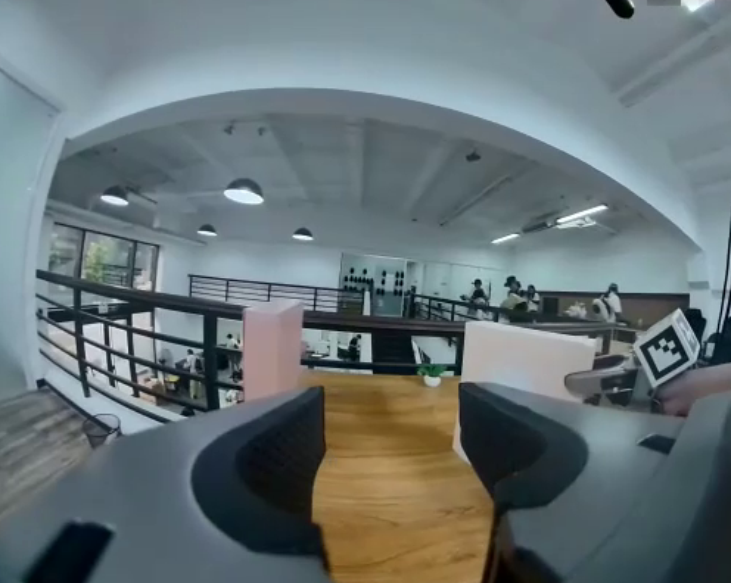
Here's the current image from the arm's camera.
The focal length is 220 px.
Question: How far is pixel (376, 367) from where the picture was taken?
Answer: 104.3cm.

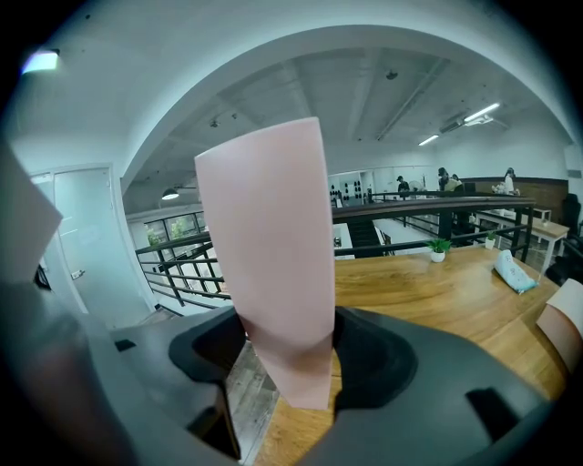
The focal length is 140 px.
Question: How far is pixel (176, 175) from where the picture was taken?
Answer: 390.4cm.

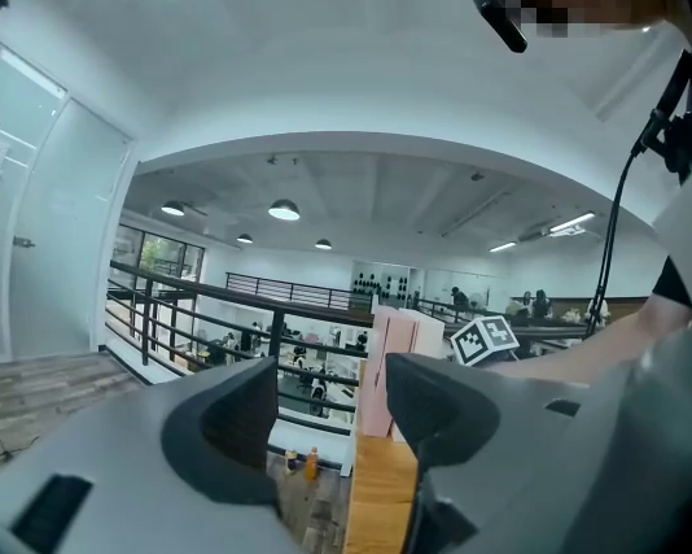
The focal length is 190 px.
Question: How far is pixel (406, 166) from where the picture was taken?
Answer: 346.0cm.

